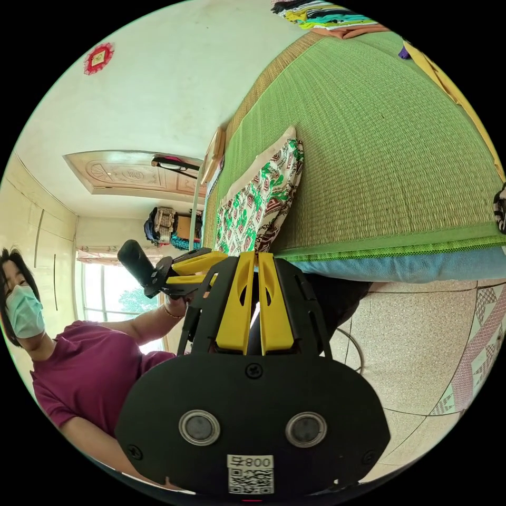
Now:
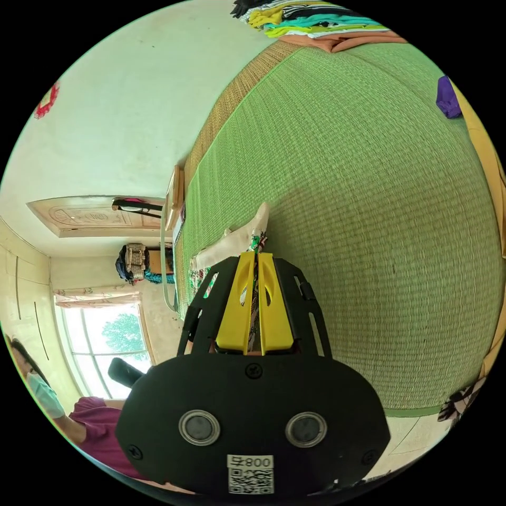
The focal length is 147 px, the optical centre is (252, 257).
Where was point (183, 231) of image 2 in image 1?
[219, 180]
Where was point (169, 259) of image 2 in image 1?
[197, 225]
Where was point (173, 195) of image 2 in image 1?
[214, 149]
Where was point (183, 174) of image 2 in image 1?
[225, 134]
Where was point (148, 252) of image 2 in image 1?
[177, 217]
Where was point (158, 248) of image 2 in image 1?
[188, 214]
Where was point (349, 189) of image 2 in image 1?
[349, 96]
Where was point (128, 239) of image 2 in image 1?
[160, 201]
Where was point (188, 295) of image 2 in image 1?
[215, 234]
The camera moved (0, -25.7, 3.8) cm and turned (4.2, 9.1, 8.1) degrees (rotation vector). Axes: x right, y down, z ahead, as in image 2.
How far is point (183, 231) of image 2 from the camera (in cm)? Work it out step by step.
Match in image 1: (219, 180)
Lens distortion: too large to triangulate
Depth by eye ≈ 86.1 cm
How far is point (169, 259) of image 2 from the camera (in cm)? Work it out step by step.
Match in image 1: (197, 225)
Lens distortion: too large to triangulate
Depth by eye ≈ 249.1 cm
